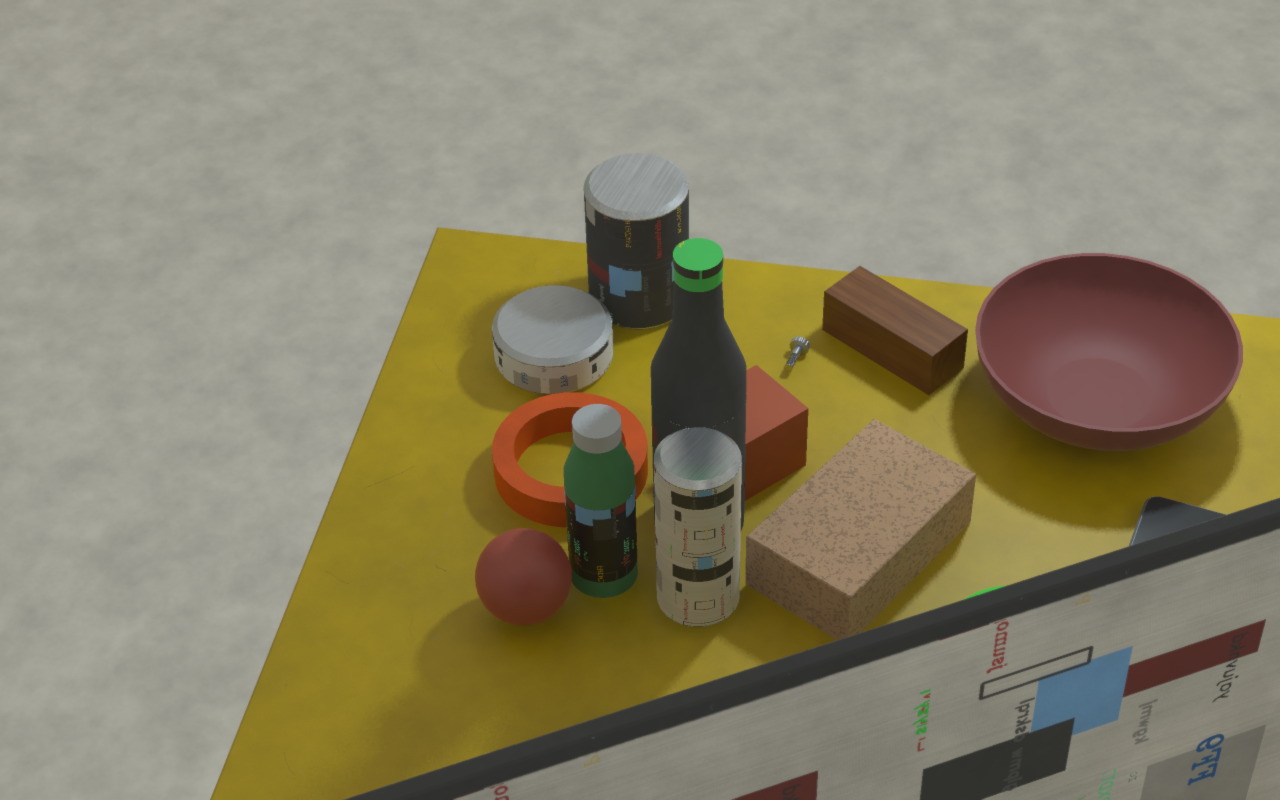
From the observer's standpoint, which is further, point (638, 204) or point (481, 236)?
point (481, 236)

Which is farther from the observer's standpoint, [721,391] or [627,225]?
[627,225]

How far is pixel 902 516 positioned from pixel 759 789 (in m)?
0.613

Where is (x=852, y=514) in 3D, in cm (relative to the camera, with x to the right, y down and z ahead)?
(13.6, 7.3, 144.7)

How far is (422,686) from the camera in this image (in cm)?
141.4

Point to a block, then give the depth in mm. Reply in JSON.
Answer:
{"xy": [894, 330], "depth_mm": 1585}

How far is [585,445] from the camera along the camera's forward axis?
4.525ft

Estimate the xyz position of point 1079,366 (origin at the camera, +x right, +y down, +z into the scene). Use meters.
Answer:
(0.311, -0.024, 1.604)

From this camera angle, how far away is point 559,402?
1.560 metres

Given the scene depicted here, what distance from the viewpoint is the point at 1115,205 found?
10.183 feet

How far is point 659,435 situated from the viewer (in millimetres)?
1434

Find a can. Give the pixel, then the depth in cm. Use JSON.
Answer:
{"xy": [697, 526], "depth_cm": 137.3}

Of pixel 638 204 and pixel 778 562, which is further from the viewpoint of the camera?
pixel 638 204

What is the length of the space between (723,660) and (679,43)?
2.095 metres

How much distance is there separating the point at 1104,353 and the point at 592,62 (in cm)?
186.1

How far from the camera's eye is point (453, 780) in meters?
0.778

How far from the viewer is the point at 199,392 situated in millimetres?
2874

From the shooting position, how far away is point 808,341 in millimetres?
1618

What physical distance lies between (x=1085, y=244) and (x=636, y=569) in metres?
1.717
